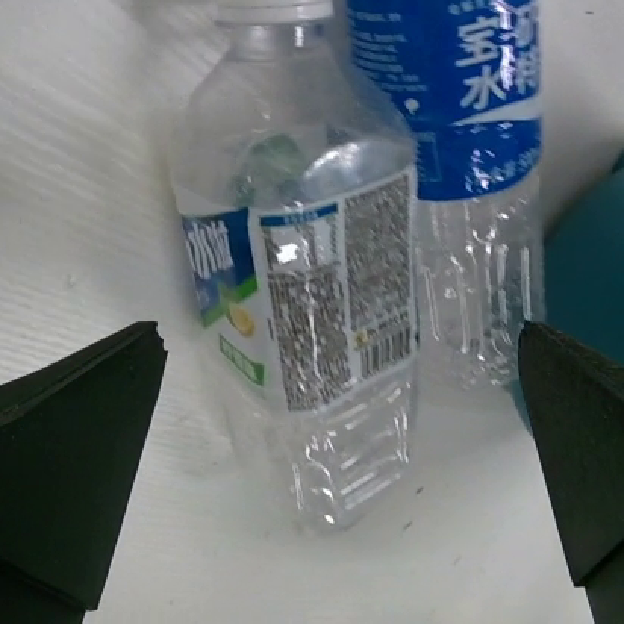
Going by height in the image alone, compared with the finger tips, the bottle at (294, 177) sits higher.
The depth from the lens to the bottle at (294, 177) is 14.5 cm.
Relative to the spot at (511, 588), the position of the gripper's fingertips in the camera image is higher.
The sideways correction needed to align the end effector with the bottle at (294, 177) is 1.0 cm to the left.
